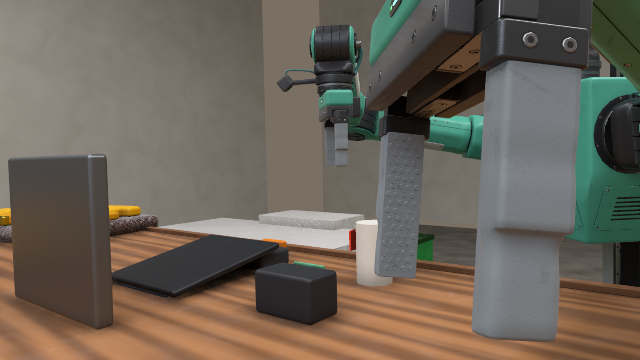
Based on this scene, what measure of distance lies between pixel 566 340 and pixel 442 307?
16.4 cm

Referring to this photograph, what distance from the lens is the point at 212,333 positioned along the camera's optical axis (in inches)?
22.78

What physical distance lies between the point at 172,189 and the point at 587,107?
5790 mm

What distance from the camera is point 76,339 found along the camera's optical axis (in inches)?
22.39

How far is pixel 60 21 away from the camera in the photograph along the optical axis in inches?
197.58

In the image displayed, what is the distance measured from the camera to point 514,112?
0.409ft

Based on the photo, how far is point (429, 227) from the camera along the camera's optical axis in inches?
275.24

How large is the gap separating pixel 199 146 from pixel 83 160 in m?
6.01

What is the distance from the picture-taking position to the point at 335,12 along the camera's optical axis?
8.55 metres

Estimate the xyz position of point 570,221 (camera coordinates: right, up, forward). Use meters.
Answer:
(0.065, -0.011, 0.125)

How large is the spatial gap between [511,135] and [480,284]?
4.1 centimetres

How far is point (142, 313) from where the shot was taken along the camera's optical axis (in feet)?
2.17

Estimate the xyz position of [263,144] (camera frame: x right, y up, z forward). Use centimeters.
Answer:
(-87.2, 54.8, 739.6)

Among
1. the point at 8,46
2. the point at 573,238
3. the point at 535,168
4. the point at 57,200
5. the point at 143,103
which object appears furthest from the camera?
the point at 143,103

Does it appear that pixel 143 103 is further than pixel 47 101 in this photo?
Yes

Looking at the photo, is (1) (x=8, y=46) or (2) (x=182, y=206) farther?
(2) (x=182, y=206)

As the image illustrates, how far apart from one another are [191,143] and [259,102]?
143.2 centimetres

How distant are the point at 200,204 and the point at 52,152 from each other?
1992 mm

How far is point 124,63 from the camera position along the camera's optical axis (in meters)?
5.58

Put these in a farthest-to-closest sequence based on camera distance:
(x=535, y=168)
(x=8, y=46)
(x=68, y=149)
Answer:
1. (x=68, y=149)
2. (x=8, y=46)
3. (x=535, y=168)

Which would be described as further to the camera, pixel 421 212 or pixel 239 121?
pixel 421 212

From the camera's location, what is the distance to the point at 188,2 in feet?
20.60

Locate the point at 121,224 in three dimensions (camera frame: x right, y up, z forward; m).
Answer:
(-0.562, -0.126, 1.356)
